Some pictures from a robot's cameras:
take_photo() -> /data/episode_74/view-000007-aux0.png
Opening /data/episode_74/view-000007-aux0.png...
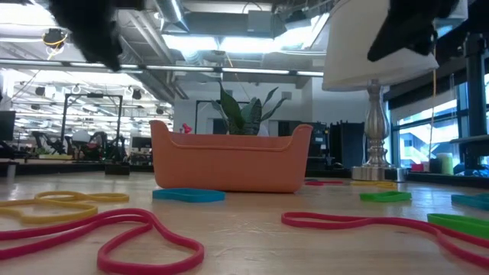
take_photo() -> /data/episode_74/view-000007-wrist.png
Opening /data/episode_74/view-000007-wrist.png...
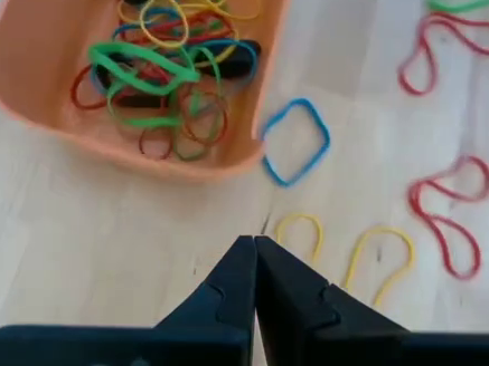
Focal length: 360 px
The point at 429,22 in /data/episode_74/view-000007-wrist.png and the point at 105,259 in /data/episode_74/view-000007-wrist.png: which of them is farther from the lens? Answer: the point at 429,22 in /data/episode_74/view-000007-wrist.png
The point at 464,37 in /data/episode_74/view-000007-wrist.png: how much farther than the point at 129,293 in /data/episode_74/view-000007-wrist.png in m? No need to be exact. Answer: 0.11 m
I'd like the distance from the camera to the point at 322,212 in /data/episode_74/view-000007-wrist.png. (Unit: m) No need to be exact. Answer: 0.27 m
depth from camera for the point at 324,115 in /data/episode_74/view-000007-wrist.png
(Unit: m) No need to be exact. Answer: 0.28 m
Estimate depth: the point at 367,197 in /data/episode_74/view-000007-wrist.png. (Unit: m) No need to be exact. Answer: 0.28 m
